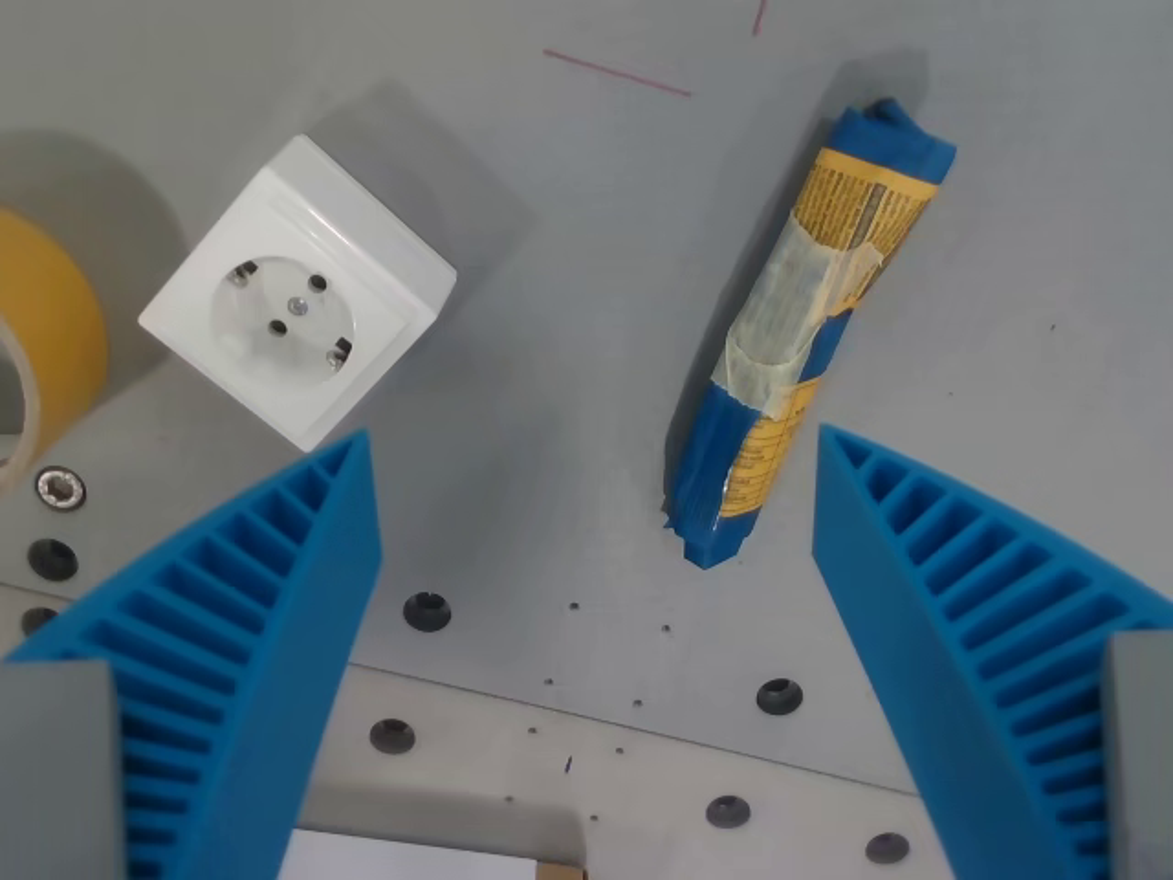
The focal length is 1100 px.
The object referred to as the blue bag is roughly 145 millimeters long.
Side to side, the width of the blue bag is about 33 millimeters.
Taking depth into account, the blue bag near column 803, row 336 and the grey table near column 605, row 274 are 68 millimeters apart.
